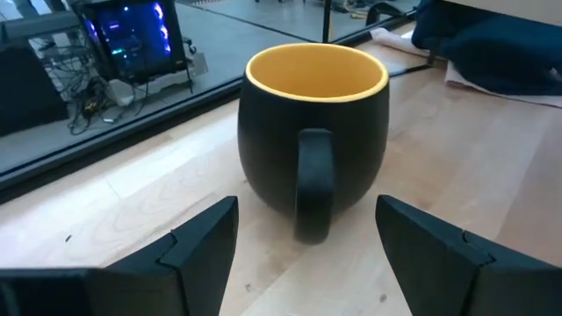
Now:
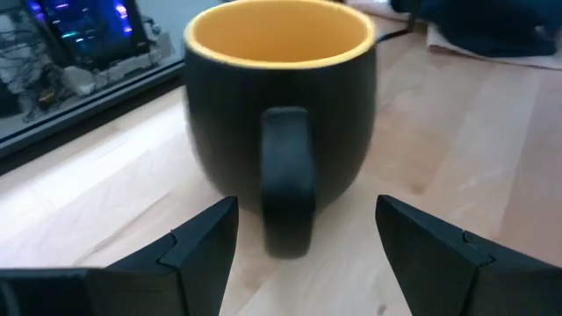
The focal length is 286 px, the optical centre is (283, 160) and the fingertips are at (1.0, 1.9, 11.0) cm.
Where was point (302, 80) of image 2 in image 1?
[331, 111]
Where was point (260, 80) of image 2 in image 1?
[299, 109]
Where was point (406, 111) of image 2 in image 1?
[419, 138]
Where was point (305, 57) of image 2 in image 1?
[334, 93]
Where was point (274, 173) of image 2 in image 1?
[305, 176]
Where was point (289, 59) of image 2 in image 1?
[322, 94]
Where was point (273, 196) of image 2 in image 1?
[304, 195]
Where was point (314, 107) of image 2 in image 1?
[338, 131]
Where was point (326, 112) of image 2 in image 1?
[346, 135]
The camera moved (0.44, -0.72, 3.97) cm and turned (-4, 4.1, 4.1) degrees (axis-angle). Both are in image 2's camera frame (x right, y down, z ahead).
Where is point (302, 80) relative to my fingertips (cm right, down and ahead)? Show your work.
Same point in image 1: (331, 111)
Lens distortion: small
With the camera's turn undone = (331, 111) rotated by (4, -4.1, -4.1) degrees = (306, 88)
Parallax in y = 88 - 80 = 8 px, too small to triangulate
Depth ~ 10.3 cm
Right of the camera = (x - centre x) * depth / focal length = (302 - 283) * 10.3 / 286 = 0.7 cm
Down from the camera = (y - centre y) * depth / focal length = (80 - 160) * 10.3 / 286 = -2.9 cm
Offset = (right, down, depth) - fingertips = (0.7, -2.9, 10.3) - (1.0, 1.9, 11.0) = (-0.3, -4.8, -0.7) cm
Would closing now pinch that exact spot? no
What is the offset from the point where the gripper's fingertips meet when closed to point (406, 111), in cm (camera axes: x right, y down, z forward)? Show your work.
Same point in image 1: (419, 138)
Lens distortion: small, but the shift is too small to rely on once the turn is undone
Depth ~ 26.6 cm
Right of the camera = (x - centre x) * depth / focal length = (406 - 283) * 26.6 / 286 = 11.4 cm
Down from the camera = (y - centre y) * depth / focal length = (111 - 160) * 26.6 / 286 = -4.6 cm
Offset = (right, down, depth) - fingertips = (11.4, -4.6, 26.6) - (1.0, 1.9, 11.0) = (10.4, -6.5, 15.6) cm
Would closing now pinch that exact spot? no
